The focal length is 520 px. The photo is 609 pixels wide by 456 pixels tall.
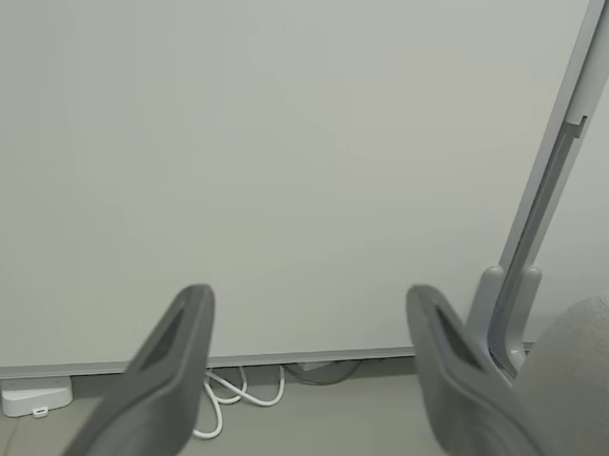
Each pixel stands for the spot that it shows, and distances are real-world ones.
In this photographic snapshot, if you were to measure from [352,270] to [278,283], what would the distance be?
11.7 cm

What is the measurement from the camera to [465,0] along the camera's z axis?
0.657m

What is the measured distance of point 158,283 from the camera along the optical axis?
713mm

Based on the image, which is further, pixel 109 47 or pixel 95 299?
pixel 95 299

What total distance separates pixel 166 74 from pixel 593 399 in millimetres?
596

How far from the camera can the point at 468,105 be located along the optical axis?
71.8cm

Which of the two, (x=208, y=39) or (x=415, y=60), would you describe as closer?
(x=208, y=39)

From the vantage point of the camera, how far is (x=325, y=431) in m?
0.777

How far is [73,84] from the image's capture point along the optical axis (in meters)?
0.589

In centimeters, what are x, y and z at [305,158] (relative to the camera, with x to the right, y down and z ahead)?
(0.3, -9.2, 69.1)

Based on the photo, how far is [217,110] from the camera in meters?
0.639

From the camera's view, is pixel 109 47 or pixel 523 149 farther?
pixel 523 149

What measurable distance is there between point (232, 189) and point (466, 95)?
1.129ft

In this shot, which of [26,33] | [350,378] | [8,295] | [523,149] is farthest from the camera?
[350,378]

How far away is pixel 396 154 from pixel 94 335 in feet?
1.614

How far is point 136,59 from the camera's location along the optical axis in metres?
0.595

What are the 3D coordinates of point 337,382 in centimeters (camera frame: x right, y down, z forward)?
(5.8, 27.4, 88.7)

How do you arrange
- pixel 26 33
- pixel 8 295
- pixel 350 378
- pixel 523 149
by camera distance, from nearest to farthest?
1. pixel 26 33
2. pixel 8 295
3. pixel 523 149
4. pixel 350 378

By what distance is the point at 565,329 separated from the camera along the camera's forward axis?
23.57 inches

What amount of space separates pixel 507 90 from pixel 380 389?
1.730ft

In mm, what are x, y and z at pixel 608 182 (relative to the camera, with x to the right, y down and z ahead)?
(506, -76, 834)

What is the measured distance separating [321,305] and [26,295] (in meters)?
0.407

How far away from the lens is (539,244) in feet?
2.808
